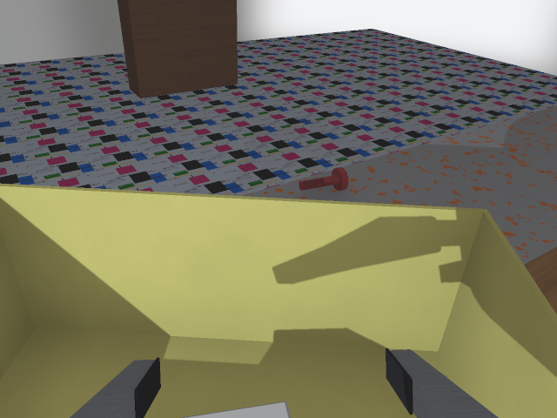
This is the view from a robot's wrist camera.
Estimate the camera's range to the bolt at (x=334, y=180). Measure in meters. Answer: 0.37 m
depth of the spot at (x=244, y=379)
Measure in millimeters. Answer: 215 mm
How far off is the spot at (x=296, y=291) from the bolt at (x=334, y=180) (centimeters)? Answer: 17 cm
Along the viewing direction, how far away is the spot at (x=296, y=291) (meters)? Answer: 0.22 m
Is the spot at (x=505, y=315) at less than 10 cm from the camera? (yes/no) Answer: no
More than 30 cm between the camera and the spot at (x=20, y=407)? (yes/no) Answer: no
